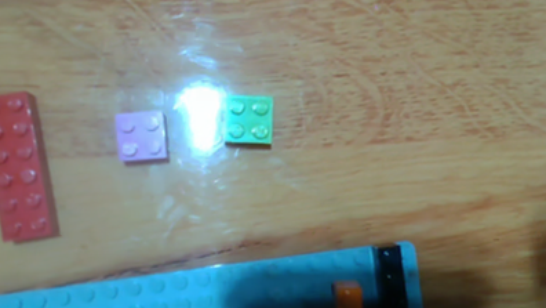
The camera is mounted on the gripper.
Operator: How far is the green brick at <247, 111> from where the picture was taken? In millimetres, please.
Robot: 213 mm
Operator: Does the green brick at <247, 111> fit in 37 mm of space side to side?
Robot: yes
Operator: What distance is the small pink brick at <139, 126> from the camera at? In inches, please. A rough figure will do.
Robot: 8 in
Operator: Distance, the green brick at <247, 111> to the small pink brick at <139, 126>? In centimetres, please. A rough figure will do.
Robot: 4 cm
